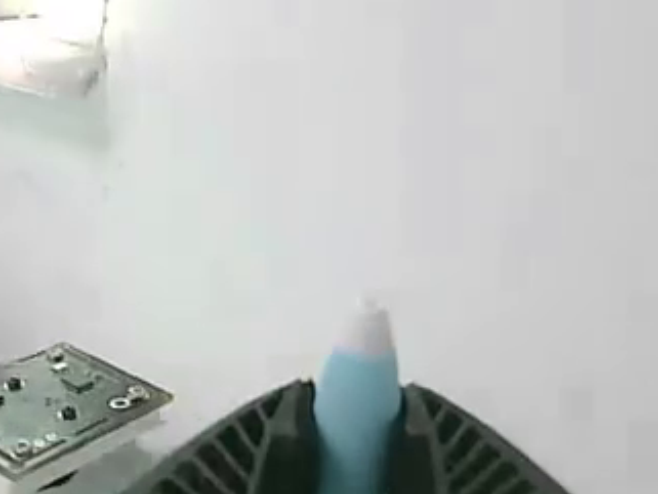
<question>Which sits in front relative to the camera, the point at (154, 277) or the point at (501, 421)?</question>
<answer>The point at (501, 421), it seems.</answer>
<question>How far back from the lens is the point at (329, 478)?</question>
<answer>Somewhere near 4.9 inches.</answer>
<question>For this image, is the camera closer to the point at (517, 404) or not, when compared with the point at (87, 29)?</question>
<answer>Yes</answer>
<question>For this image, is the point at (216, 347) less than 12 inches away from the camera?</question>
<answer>No</answer>
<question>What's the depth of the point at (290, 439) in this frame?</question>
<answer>It's about 4.6 inches away.</answer>
